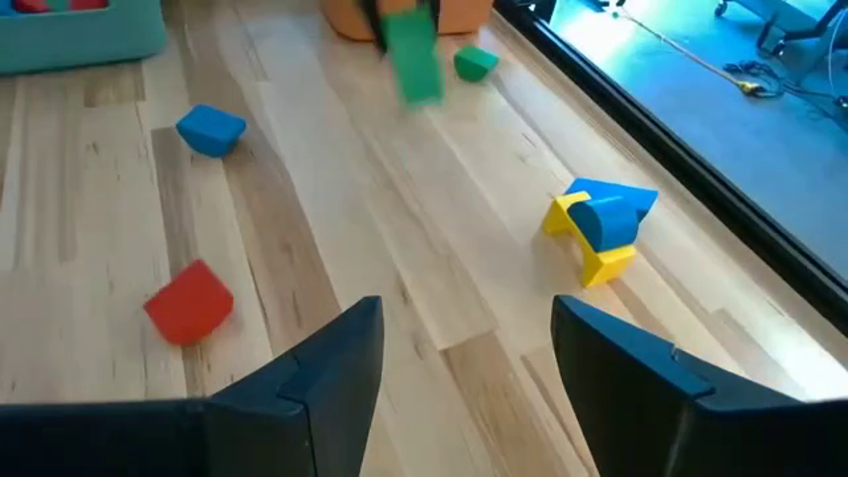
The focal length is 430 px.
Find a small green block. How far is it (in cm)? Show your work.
Location: (475, 61)
Edges: (455, 56), (490, 72)
Span in the image = √((490 − 455)² + (72 − 56)²) = 38 px
Physical span ≈ 3.8 cm
Depth = focal length × physical span ÷ span in the image = 430 × 3.8 ÷ 38 = 43.0 cm
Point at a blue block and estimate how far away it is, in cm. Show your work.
Location: (210, 127)
Edges: (180, 120), (235, 141)
Span in the image = √((235 − 180)² + (141 − 120)²) = 59 px
Physical span ≈ 4.2 cm
Depth = focal length × physical span ÷ span in the image = 430 × 4.2 ÷ 59 = 30.6 cm
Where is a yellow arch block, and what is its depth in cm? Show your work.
Location: (604, 264)
Edges: (553, 202), (617, 276)
Span in the image = √((617 − 553)² + (276 − 202)²) = 98 px
Physical span ≈ 6.7 cm
Depth = focal length × physical span ÷ span in the image = 430 × 6.7 ÷ 98 = 29.4 cm
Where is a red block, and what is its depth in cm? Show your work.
Location: (190, 306)
Edges: (170, 283), (211, 330)
Span in the image = √((211 − 170)² + (330 − 283)²) = 62 px
Physical span ≈ 3.3 cm
Depth = focal length × physical span ÷ span in the image = 430 × 3.3 ÷ 62 = 22.9 cm
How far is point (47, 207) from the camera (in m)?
0.274
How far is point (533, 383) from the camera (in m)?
0.249
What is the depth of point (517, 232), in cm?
32.0
